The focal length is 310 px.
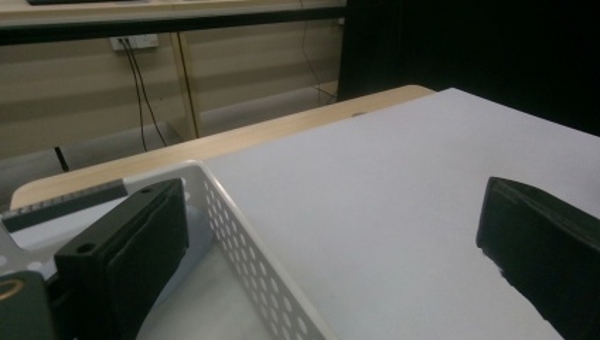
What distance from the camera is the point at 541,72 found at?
84.0 cm

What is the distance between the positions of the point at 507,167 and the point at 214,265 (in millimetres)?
405

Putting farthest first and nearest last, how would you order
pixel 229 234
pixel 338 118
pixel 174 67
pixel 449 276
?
1. pixel 174 67
2. pixel 338 118
3. pixel 449 276
4. pixel 229 234

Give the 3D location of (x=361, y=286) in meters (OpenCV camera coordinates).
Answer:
(0.054, 0.102, 0.269)

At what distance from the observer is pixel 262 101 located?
6.530ft

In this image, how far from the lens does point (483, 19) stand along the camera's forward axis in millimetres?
945

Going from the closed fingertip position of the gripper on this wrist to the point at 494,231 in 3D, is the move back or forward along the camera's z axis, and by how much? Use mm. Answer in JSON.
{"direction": "back", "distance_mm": 31}

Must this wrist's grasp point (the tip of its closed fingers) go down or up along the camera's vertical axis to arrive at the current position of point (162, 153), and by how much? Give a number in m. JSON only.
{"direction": "up", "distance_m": 0.032}

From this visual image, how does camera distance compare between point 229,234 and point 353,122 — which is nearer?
point 229,234

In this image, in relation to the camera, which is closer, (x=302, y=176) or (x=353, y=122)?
(x=302, y=176)

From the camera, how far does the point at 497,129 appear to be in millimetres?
512

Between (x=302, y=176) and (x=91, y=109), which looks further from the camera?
(x=91, y=109)

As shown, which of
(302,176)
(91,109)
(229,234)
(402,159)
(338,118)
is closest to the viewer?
(229,234)

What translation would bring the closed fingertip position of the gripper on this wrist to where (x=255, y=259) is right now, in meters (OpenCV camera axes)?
(-0.040, 0.053, 0.092)

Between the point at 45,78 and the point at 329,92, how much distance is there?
1.479 meters

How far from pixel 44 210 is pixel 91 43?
1.192 m

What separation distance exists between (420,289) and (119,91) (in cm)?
138.0

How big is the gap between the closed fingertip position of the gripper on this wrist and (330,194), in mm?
258

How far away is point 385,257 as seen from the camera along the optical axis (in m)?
0.296

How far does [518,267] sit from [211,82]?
5.094 ft

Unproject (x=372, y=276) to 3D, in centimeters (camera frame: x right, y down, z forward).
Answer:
(6.6, 9.7, 27.8)

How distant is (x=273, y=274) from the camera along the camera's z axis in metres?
0.183

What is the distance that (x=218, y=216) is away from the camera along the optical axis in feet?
0.852

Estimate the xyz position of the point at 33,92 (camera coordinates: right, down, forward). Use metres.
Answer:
(-0.963, -0.279, 1.099)

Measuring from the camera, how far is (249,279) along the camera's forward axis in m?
0.230

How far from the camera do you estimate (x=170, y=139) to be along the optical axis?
5.116 feet

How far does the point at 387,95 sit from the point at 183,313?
582mm
